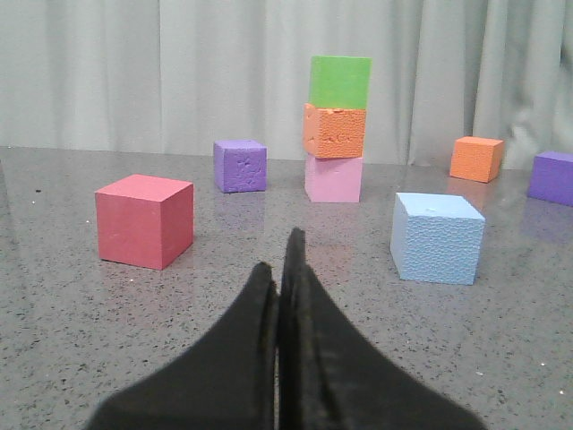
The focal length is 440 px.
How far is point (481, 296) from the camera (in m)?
0.351
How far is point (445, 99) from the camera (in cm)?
75.3
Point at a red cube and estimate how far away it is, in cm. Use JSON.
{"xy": [144, 210], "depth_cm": 35.4}
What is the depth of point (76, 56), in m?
0.745
